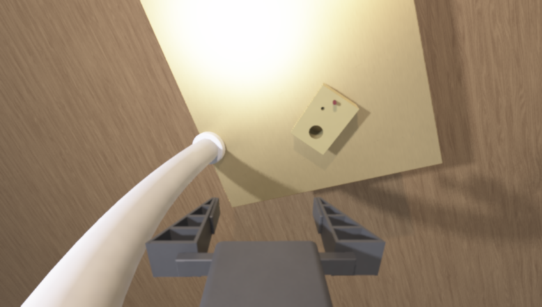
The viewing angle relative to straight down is 24 deg.
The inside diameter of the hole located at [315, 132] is 31 mm.
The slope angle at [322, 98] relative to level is 0 deg.
